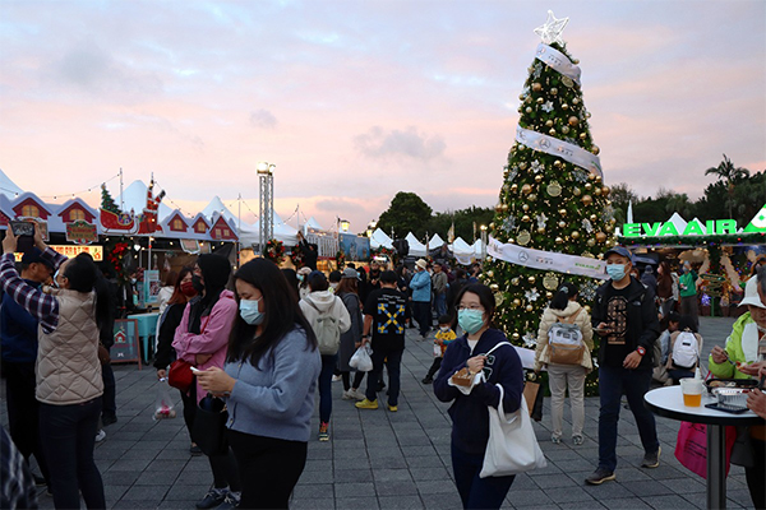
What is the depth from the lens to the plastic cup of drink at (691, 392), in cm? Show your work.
Edge pixels: (691, 377), (691, 407)
Real size across the view: about 15.9 cm
Size in pixels = 407 - 377 = 30 px
Focal length: about 560 px
Depth = focal length * real size / size in pixels = 560 * 15.9 / 30 = 296.8 cm
